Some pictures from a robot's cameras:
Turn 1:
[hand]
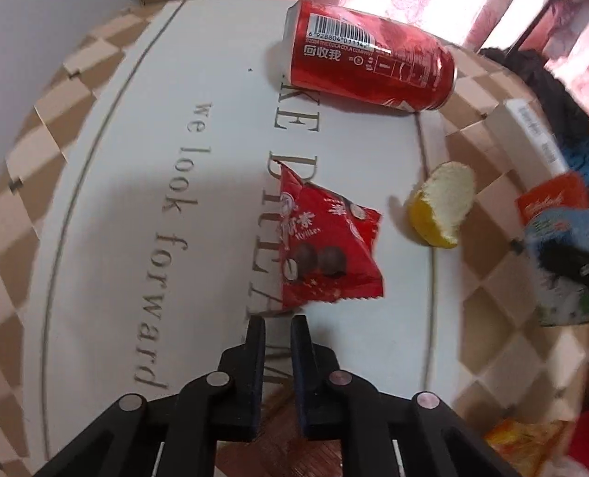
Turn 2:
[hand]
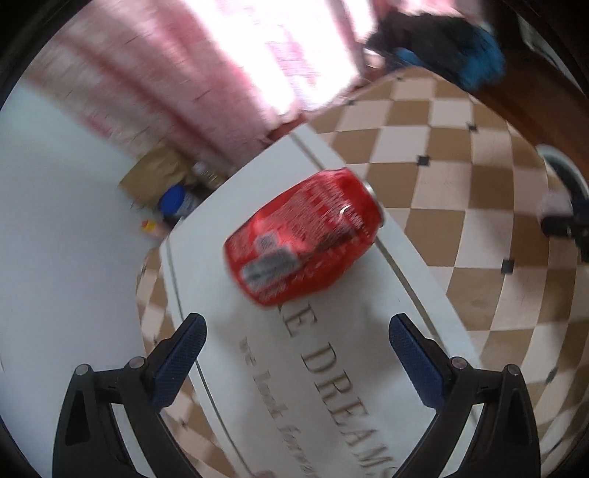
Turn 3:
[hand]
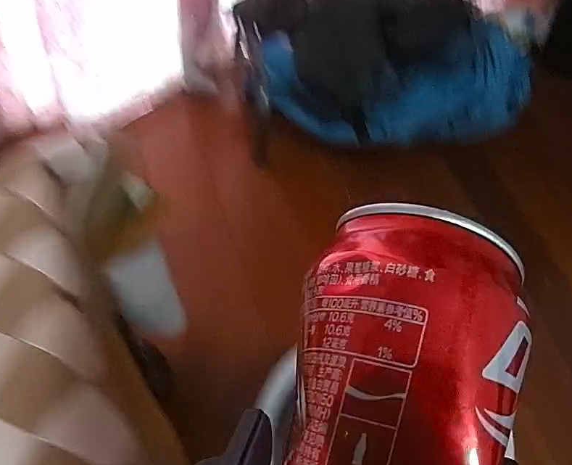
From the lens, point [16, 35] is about 0.718 meters away.
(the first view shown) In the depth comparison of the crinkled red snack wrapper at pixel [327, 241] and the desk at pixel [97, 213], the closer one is the crinkled red snack wrapper.
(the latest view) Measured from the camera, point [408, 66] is 0.754 meters away.
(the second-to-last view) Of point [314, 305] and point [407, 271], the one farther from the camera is point [314, 305].
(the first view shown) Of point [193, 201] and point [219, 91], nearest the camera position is point [193, 201].
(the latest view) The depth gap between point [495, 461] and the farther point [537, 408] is 0.559 meters.
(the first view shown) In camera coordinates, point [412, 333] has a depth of 0.134 meters.
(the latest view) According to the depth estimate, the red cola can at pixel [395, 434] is 0.073 meters from the camera.
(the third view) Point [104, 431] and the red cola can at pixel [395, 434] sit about 0.197 meters from each other.
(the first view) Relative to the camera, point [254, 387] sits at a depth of 0.071 meters.
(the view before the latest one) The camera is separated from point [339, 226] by 0.124 meters.
